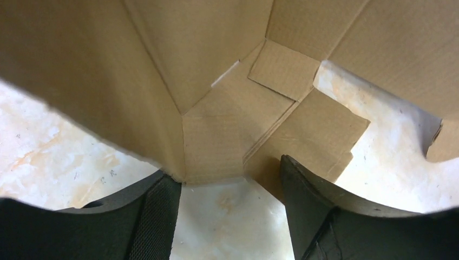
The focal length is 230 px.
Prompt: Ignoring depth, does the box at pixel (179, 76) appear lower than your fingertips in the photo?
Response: no

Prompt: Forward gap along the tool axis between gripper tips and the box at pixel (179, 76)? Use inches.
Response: 0.9 inches

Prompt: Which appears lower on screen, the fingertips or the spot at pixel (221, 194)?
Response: the spot at pixel (221, 194)

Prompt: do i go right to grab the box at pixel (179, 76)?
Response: no

